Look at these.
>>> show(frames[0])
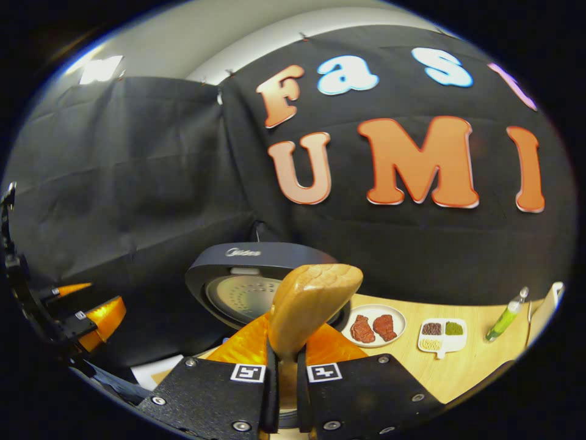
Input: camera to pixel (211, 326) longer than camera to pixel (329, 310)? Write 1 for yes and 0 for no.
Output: 1
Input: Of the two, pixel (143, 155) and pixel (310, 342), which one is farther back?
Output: Pixel (143, 155)
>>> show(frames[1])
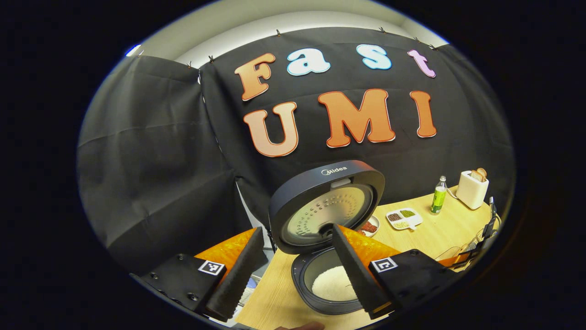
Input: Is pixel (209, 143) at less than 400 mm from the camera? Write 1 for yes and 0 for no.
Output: 0
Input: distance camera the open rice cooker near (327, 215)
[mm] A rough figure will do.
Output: Roughly 254 mm
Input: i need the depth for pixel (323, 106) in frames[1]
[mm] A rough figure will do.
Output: Roughly 693 mm
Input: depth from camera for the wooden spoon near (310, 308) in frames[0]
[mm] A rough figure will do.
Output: Roughly 76 mm
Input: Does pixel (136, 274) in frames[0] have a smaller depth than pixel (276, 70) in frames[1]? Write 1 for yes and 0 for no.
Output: 1
